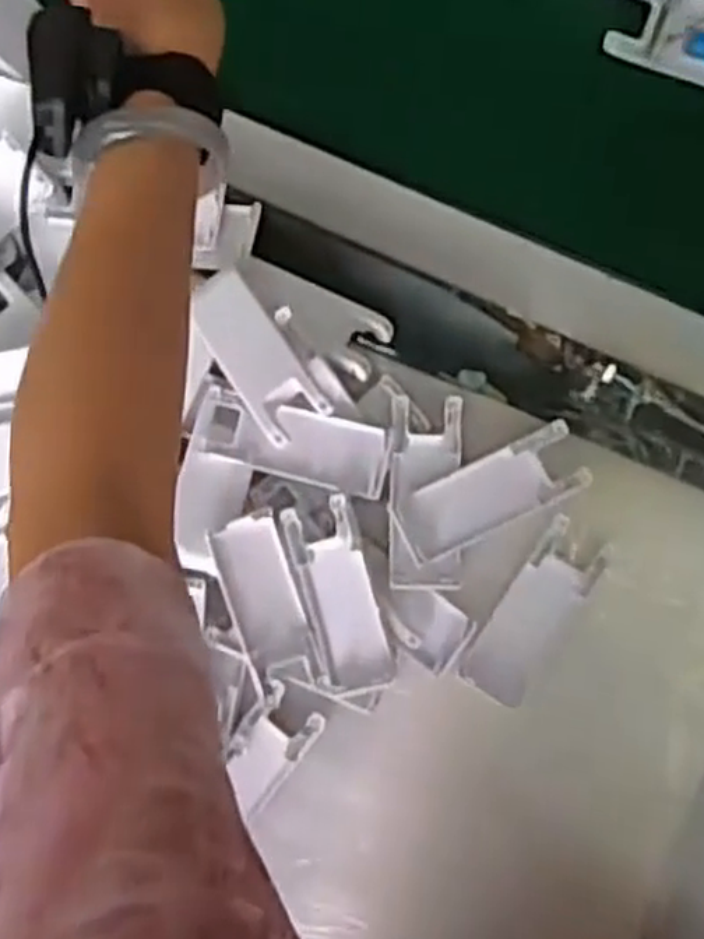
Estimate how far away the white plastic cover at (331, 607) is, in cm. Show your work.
Opposite edges: (330, 494), (379, 689)
Real size ≈ 11.0 cm
Size in the image = √((379 - 330)² + (689 - 494)²) = 201 px
Focal length ≈ 1000 px
Distance = focal length × real size / size in the image = 1000 × 11.0 / 201 = 54.7 cm
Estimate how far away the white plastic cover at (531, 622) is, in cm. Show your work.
Opposite edges: (569, 519), (466, 682)
Real size ≈ 10.4 cm
Size in the image = √((569 - 466)² + (682 - 519)²) = 193 px
Distance = focal length × real size / size in the image = 1000 × 10.4 / 193 = 53.9 cm
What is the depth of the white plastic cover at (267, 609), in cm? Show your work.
Opposite edges: (245, 516), (306, 681)
Real size ≈ 9.6 cm
Size in the image = √((306 - 245)² + (681 - 516)²) = 176 px
Distance = focal length × real size / size in the image = 1000 × 9.6 / 176 = 54.5 cm
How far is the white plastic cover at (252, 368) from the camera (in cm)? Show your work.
Opposite edges: (195, 290), (290, 438)
Real size ≈ 9.6 cm
Size in the image = √((290 - 195)² + (438 - 290)²) = 176 px
Distance = focal length × real size / size in the image = 1000 × 9.6 / 176 = 54.5 cm
